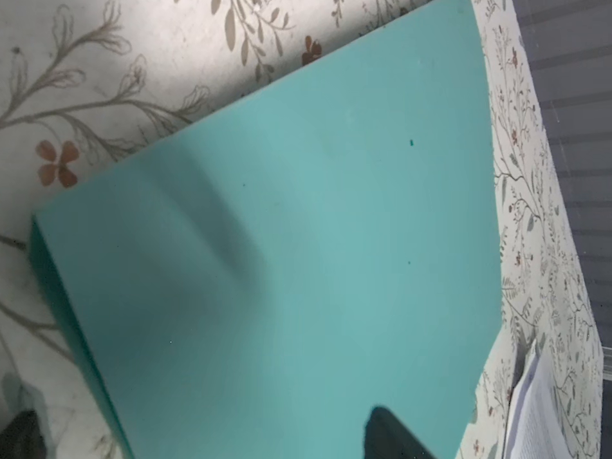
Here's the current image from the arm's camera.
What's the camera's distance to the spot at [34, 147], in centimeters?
The spot at [34, 147] sits about 9.1 cm away.

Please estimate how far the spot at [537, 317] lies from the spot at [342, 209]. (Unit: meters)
~0.407 m

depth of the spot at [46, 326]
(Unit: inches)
Depth: 3.7 in.

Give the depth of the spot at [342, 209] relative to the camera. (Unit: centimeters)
About 17.4 cm from the camera.

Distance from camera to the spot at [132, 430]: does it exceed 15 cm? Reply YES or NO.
NO

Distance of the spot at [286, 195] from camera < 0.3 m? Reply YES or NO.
YES

